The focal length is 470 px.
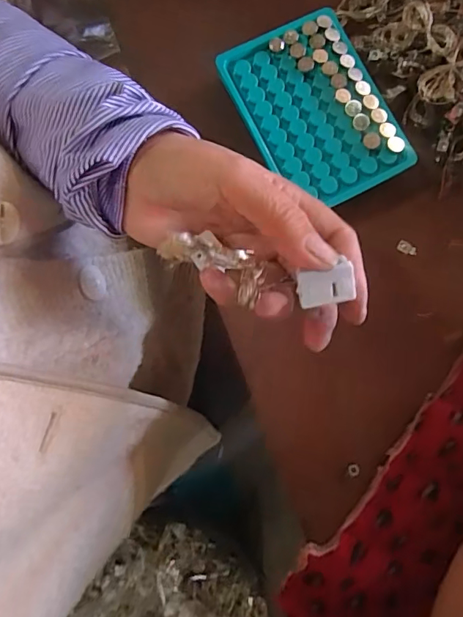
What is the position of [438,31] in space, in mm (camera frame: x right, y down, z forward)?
(147, -196, 281)

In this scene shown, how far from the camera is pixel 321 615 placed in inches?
14.52

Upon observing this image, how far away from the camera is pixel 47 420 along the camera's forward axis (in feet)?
0.877

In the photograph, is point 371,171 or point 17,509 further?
point 371,171

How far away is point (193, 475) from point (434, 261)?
0.811 meters

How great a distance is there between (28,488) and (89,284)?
123 millimetres

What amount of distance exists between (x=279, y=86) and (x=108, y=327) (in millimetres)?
200

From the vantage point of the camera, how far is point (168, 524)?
944mm

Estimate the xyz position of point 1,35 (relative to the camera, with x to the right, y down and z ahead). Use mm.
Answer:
(-141, -171, 261)

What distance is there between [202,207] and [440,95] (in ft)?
0.637

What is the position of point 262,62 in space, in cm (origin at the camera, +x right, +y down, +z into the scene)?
(2.3, -18.0, 30.1)

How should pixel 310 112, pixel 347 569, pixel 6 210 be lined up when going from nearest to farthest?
pixel 6 210
pixel 310 112
pixel 347 569

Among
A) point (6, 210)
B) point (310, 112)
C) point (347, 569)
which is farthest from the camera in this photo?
point (347, 569)

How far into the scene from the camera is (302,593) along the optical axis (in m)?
0.371

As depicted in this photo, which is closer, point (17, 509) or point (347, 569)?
point (17, 509)

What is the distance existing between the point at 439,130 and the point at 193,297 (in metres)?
0.284

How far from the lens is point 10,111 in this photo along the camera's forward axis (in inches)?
9.89

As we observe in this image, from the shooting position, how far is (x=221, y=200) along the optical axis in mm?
227

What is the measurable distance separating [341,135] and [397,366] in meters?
0.166

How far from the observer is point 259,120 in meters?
0.310

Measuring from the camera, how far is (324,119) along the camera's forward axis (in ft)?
1.004

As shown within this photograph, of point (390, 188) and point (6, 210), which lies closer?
point (6, 210)

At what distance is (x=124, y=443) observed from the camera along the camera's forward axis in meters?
0.377
